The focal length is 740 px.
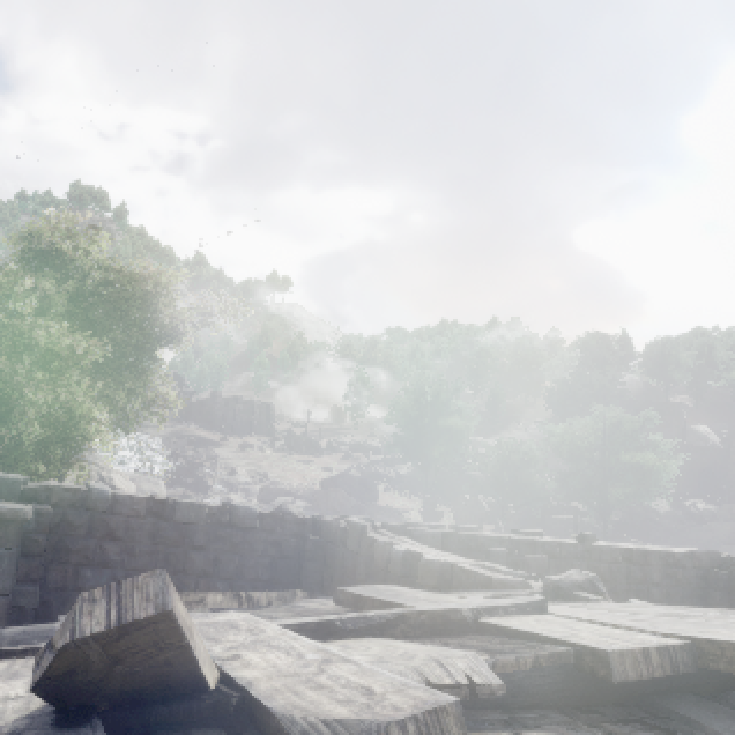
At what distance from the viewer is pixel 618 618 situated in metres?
5.96

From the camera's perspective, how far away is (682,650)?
4755 mm

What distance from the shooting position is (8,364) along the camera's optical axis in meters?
13.9

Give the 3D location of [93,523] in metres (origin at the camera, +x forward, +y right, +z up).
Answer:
(12.03, -4.47, -2.48)

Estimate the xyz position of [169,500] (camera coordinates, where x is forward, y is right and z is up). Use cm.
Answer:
(1257, -337, -220)

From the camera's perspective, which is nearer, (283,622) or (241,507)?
(283,622)

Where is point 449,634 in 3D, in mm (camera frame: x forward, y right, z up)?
(5842, 590, -1980)

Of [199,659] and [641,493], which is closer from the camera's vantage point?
[199,659]

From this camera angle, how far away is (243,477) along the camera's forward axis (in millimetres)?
76226

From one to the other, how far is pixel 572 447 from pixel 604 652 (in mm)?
64196

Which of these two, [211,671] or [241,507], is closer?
[211,671]

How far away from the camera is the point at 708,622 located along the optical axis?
548 centimetres

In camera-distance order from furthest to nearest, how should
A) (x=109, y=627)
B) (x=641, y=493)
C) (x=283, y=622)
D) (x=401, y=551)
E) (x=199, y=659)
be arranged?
(x=641, y=493) > (x=401, y=551) > (x=283, y=622) > (x=199, y=659) > (x=109, y=627)

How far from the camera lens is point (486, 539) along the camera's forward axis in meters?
15.2

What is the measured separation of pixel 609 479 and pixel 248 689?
64.8 metres

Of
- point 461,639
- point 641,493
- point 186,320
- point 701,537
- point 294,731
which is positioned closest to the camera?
point 294,731

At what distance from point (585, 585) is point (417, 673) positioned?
454 cm

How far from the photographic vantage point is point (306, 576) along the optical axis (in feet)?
43.4

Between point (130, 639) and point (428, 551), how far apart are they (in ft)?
27.7

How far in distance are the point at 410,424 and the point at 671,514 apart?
25618 millimetres

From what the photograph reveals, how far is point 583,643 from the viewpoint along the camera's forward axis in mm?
4775

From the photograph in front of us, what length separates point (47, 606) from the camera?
11689 millimetres

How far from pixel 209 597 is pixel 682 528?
70.6 m
